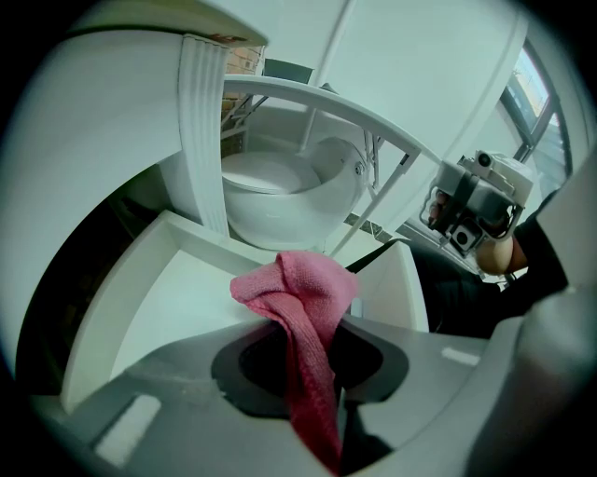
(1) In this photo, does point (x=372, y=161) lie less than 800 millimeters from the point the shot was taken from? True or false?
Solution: True
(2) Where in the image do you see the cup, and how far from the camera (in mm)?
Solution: Can't see any cup
